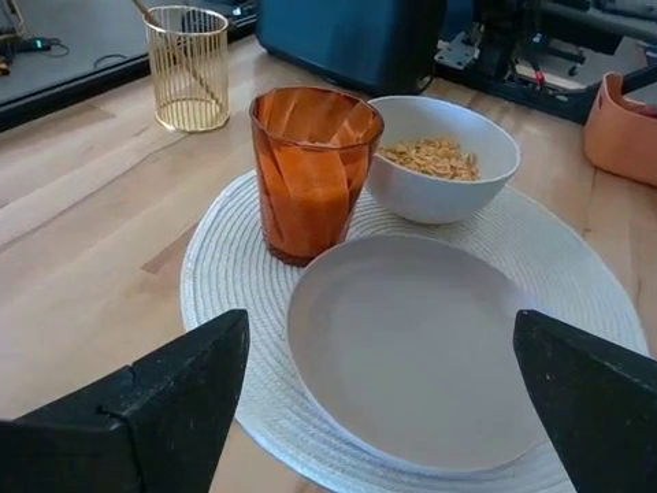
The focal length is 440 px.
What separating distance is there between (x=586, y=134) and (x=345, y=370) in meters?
0.475

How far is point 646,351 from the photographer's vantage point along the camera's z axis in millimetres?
324

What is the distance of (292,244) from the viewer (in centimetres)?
33.3

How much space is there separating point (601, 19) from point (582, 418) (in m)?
1.059

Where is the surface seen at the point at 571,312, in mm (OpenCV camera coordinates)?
(193, 53, 343)

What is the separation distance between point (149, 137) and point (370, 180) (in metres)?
0.243

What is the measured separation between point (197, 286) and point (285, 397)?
107 millimetres

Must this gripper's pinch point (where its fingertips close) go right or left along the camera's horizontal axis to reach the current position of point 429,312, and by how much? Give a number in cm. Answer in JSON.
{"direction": "right", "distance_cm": 6.0}

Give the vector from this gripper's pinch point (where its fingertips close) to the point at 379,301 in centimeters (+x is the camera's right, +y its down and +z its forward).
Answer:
(2.4, 2.0, 21.4)

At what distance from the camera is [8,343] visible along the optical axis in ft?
0.894

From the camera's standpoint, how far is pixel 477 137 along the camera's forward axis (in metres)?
0.428

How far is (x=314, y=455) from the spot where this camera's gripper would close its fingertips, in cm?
16.5

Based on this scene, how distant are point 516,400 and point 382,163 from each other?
191 millimetres

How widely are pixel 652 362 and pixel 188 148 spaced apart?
17.52 inches

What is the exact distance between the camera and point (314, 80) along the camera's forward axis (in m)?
0.617

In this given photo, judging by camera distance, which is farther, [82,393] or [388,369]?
[388,369]

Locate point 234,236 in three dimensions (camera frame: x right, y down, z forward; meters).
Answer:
(-0.076, -0.008, 0.365)

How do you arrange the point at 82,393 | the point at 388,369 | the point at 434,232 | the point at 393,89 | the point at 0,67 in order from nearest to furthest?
the point at 82,393 → the point at 388,369 → the point at 434,232 → the point at 393,89 → the point at 0,67

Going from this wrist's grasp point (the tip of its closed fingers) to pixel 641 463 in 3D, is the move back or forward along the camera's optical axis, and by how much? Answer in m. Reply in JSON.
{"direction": "back", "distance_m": 0.043}

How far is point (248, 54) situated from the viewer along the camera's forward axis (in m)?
0.650

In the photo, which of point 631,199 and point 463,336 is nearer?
point 463,336

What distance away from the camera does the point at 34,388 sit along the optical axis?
0.832ft

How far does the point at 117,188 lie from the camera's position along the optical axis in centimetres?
39.4

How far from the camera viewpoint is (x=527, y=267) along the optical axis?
37.8 centimetres

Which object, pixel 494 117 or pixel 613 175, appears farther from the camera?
pixel 494 117

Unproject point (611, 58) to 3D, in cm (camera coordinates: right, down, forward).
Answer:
(59.7, -39.8, 91.2)

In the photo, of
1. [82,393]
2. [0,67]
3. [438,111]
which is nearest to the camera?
[82,393]
